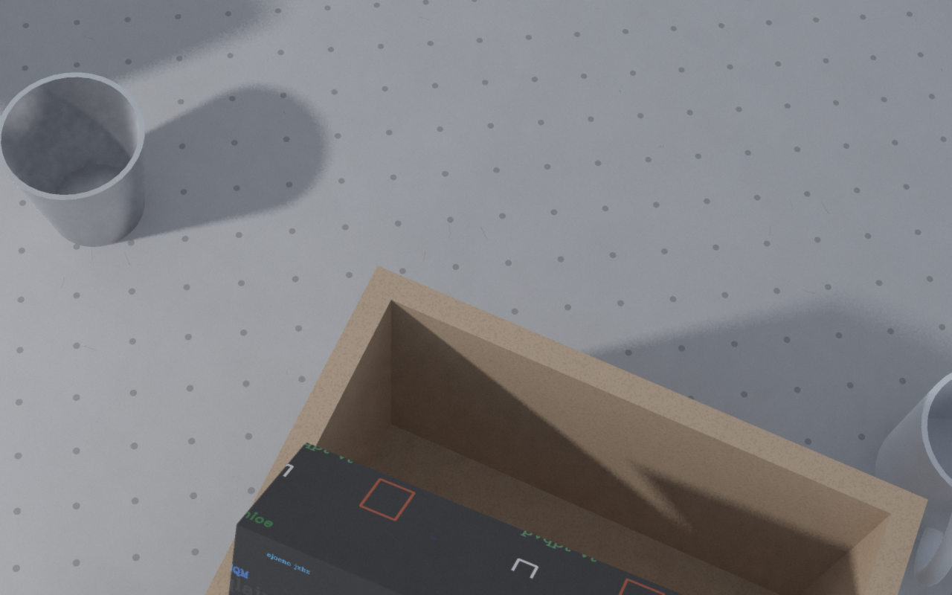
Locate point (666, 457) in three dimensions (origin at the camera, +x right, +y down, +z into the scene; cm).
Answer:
(8.8, 7.4, 68.2)

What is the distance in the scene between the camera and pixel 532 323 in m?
0.841

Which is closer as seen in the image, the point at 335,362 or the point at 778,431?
the point at 335,362

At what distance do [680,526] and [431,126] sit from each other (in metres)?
0.290

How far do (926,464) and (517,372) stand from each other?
226 mm

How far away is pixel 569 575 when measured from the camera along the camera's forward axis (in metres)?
0.565

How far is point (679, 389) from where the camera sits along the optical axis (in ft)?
2.722

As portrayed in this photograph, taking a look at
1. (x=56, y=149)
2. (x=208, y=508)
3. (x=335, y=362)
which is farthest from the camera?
(x=56, y=149)

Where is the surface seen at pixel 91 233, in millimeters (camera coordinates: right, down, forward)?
(-214, -36, 823)

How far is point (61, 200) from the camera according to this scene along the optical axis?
77.0cm

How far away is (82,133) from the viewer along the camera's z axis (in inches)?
33.03

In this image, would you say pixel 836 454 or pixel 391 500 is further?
pixel 836 454

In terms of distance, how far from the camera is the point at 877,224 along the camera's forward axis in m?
0.880

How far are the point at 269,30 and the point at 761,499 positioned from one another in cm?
43.4

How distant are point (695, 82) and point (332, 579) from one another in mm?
474

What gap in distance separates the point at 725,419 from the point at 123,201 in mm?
357

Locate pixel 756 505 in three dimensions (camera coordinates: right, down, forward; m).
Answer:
(0.130, 0.096, 0.686)

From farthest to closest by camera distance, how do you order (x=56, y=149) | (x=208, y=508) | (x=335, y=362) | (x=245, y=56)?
(x=245, y=56)
(x=56, y=149)
(x=208, y=508)
(x=335, y=362)

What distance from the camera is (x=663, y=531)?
2.536 ft

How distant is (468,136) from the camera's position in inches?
35.02

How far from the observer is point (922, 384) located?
33.02 inches

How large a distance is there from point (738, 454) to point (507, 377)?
0.362ft

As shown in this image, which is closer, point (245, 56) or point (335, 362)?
point (335, 362)
